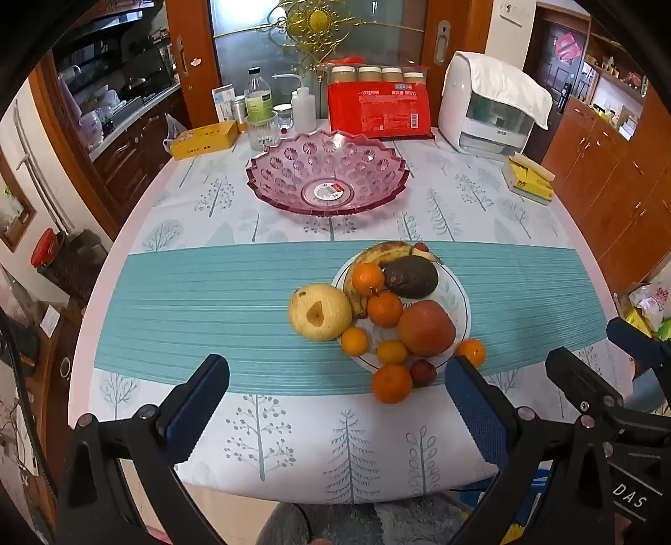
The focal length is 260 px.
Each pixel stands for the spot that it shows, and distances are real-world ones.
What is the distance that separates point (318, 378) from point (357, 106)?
0.569m

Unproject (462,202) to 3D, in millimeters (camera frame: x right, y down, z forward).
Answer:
(264, -169, 466)

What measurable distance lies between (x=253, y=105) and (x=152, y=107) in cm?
136.6

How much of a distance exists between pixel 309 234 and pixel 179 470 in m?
0.396

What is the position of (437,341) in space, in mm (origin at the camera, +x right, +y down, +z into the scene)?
(115, 64, 265)

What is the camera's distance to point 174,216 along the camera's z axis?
439 mm

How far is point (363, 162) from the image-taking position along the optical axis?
0.472 m

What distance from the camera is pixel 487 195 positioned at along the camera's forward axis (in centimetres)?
48.6

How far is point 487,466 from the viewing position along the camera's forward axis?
0.720 ft

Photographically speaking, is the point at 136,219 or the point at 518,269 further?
the point at 136,219

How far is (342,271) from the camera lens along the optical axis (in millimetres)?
370

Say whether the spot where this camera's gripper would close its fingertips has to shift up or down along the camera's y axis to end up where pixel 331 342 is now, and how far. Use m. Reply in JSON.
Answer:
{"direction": "down", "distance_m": 0.037}

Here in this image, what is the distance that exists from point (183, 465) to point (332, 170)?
558mm

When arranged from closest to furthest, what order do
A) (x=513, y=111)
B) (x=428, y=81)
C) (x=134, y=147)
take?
(x=513, y=111), (x=428, y=81), (x=134, y=147)

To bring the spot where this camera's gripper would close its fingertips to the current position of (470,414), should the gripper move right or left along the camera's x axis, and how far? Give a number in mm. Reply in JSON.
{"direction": "right", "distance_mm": 53}

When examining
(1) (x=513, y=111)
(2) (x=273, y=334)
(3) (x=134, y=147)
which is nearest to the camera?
(2) (x=273, y=334)

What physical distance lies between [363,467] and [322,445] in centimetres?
5.4

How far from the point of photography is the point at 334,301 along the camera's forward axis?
0.283 meters

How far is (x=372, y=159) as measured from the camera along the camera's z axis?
463mm

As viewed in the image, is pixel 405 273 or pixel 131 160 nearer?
pixel 405 273

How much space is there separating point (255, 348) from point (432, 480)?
27.3 cm

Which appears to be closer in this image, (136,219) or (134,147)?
(136,219)

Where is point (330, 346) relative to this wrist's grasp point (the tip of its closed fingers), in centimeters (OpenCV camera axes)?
(-0.4, 4.1, 18.1)

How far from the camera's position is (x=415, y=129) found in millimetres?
567

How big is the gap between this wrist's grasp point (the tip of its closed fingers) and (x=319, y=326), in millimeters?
149

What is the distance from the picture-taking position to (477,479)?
212 mm

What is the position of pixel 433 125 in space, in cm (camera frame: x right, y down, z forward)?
(31.5, -50.7, 66.4)
